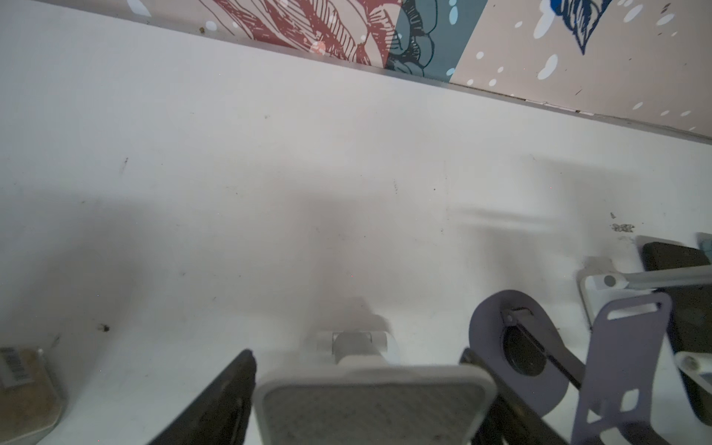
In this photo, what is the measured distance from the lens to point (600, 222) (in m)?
0.264

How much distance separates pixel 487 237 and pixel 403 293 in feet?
0.324

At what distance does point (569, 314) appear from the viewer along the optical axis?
21.9cm

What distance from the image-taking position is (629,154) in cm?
31.4

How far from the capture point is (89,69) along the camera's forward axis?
0.220 metres

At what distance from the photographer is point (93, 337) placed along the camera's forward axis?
0.154m

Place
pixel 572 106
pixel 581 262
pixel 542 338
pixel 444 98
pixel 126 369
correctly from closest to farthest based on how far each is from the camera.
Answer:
pixel 126 369 → pixel 542 338 → pixel 581 262 → pixel 444 98 → pixel 572 106

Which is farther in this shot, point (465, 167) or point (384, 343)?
point (465, 167)

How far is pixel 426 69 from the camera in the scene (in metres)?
0.319

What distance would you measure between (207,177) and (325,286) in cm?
12.7

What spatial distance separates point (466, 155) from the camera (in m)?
0.265

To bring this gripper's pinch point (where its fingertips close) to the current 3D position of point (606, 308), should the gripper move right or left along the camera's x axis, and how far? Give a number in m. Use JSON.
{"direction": "right", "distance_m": 0.127}

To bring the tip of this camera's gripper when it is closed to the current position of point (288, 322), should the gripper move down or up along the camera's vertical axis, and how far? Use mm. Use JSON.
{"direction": "down", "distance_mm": 19}

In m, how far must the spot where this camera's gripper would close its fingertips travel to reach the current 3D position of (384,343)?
0.098

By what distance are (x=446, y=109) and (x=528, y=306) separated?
0.204m

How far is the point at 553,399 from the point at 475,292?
0.292ft

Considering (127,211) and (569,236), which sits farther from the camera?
(569,236)

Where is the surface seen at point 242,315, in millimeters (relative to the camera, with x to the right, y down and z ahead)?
(-77, 64, 173)

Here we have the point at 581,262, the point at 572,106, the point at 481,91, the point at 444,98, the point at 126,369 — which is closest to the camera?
the point at 126,369

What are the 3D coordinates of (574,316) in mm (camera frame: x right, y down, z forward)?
(193, 81, 219)

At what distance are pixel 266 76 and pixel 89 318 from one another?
0.747ft

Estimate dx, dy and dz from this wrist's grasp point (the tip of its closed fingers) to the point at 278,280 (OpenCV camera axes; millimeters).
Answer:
(-56, -7, 91)

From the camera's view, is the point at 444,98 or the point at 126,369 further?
the point at 444,98

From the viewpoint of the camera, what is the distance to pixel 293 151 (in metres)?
0.228

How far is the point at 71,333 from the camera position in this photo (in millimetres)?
153

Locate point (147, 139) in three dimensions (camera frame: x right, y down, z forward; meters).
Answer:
(-0.171, -0.059, 0.206)
